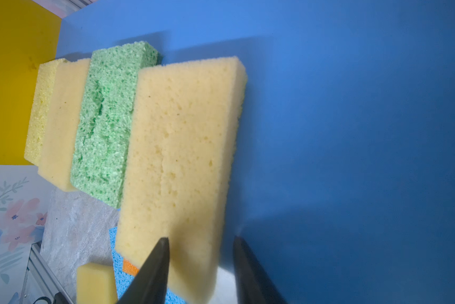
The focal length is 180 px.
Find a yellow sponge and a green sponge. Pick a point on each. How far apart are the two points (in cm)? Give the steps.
Yellow sponge: pixel (47, 69), depth ≈ 22.3 cm
Green sponge: pixel (98, 164), depth ≈ 14.1 cm
Offset in the image plane ≈ 15.2 cm
Depth offset = 22.3 - 14.1 = 8.2 cm
Total distance = sqrt(offset in the image plane^2 + depth offset^2) = sqrt(15.2^2 + 8.2^2) = 17.3 cm
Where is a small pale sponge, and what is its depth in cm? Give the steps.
Location: (54, 168)
Edges: (56, 186), (69, 62)
Apparent span = sqrt((69 - 56)^2 + (186 - 62)^2) = 125 px
Physical span ≈ 11.5 cm
Depth = focal length * physical span / apparent span = 180 * 11.5 / 125 = 16.6 cm
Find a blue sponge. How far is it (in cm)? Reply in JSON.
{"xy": [121, 278], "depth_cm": 32.4}
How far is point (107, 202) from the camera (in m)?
0.132
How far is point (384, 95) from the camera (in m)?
0.074
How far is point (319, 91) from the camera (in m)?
0.086
